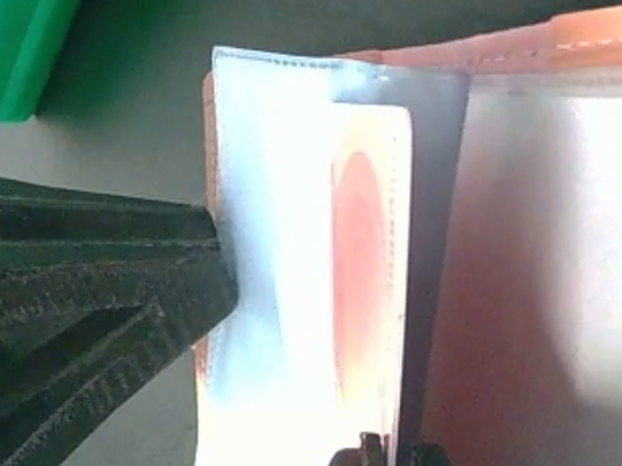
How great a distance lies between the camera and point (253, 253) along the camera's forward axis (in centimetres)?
15.4

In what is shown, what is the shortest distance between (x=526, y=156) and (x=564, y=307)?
0.020 m

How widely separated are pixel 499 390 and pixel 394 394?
0.015 metres

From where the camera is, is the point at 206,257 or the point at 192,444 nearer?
the point at 206,257

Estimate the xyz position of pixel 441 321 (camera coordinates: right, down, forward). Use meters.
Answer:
(0.019, 0.013, 0.117)

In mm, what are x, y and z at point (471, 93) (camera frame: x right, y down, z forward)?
(22, -19, 108)

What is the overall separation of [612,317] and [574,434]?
1.7 cm

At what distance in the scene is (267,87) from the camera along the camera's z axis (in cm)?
14.3

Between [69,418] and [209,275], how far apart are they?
0.120ft

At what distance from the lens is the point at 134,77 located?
0.217 metres

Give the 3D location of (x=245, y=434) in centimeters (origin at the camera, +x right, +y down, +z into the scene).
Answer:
(-1.3, 4.1, 16.2)

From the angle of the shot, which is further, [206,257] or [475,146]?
[206,257]

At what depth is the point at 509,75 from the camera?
10.2cm

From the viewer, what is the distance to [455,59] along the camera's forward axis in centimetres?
11.4

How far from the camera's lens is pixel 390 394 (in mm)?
115

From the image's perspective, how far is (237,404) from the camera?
0.164m

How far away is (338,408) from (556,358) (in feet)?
0.145

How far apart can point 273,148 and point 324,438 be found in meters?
0.052

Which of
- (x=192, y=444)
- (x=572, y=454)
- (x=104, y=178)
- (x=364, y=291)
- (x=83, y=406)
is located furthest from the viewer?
(x=104, y=178)

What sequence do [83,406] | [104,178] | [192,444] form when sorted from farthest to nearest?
[104,178] → [192,444] → [83,406]

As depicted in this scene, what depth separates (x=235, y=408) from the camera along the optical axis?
0.543 ft

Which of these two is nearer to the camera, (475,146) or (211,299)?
(475,146)

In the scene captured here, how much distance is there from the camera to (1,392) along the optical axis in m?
0.156
